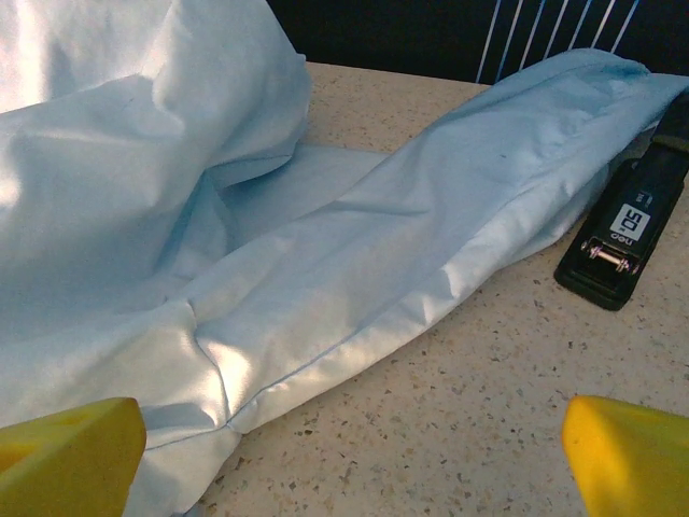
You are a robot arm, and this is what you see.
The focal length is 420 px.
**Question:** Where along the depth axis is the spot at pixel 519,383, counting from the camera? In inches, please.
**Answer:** 7.4 in

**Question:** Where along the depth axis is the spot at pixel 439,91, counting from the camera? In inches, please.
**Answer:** 14.9 in

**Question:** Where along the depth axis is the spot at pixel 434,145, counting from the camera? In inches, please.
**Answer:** 9.6 in

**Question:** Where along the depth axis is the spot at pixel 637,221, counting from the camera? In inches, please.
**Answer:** 8.3 in

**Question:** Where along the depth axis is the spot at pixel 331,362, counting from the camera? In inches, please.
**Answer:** 6.1 in

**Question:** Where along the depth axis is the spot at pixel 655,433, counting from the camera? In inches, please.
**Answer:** 2.8 in

